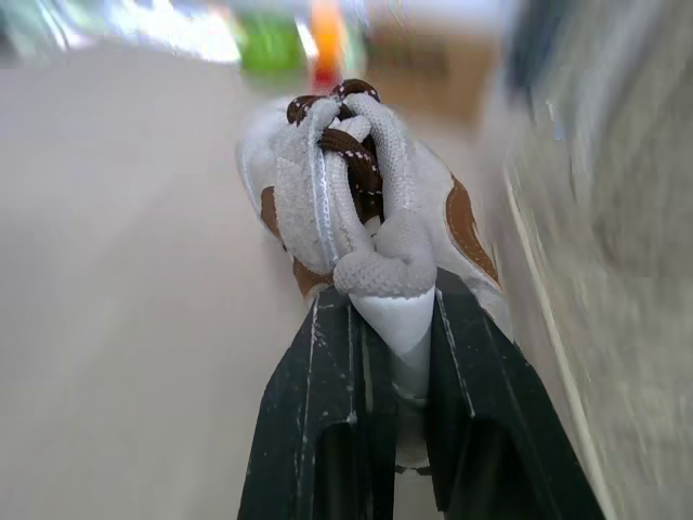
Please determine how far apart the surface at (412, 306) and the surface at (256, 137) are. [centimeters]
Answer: 9.6 cm
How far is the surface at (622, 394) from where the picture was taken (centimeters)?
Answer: 17.0 cm
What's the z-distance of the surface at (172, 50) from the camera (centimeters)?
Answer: 51.0 cm
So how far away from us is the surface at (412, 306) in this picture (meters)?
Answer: 0.066 m
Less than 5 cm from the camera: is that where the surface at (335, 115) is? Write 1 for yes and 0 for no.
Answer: 0
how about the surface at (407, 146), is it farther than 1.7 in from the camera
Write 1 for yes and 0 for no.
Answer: 1
